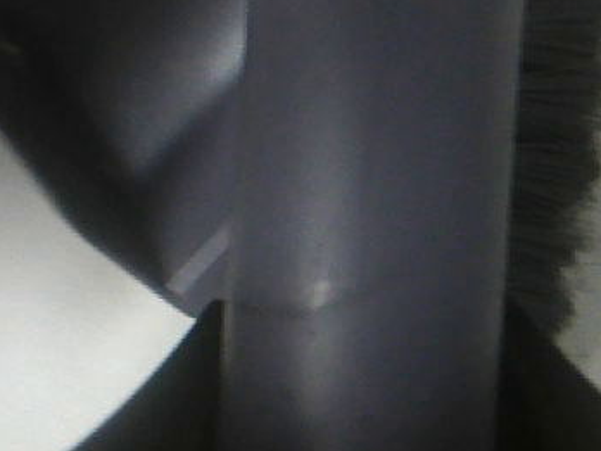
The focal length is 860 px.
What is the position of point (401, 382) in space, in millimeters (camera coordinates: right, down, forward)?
(10, 16, 90)

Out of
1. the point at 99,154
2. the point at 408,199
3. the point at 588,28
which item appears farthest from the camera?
the point at 99,154

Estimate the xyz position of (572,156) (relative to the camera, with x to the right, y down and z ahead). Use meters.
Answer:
(0.055, -0.014, 0.172)

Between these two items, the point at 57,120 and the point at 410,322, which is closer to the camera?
the point at 410,322

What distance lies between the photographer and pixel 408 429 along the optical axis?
0.298 feet

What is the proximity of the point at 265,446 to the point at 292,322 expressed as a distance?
13mm

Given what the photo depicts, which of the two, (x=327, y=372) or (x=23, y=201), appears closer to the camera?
(x=327, y=372)

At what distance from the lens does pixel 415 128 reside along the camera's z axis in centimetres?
9.0

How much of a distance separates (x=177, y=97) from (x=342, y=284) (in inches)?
4.01

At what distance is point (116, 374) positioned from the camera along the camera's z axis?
200 millimetres

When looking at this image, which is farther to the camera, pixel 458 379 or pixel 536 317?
pixel 536 317

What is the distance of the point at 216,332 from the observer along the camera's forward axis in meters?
0.106

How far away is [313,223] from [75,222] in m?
0.111

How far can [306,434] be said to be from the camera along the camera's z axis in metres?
0.092

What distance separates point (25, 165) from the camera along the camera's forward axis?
0.627ft

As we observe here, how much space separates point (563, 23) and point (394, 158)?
0.094 m

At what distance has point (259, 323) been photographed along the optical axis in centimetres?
9.4

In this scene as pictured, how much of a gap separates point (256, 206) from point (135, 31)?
99mm

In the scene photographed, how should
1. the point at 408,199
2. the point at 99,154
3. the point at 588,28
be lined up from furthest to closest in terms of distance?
the point at 99,154
the point at 588,28
the point at 408,199

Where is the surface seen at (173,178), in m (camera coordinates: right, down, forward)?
(-0.027, -0.010, 0.185)

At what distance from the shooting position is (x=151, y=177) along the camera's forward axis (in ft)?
0.612

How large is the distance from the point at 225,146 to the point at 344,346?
0.098 m

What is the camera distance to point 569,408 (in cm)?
8.8
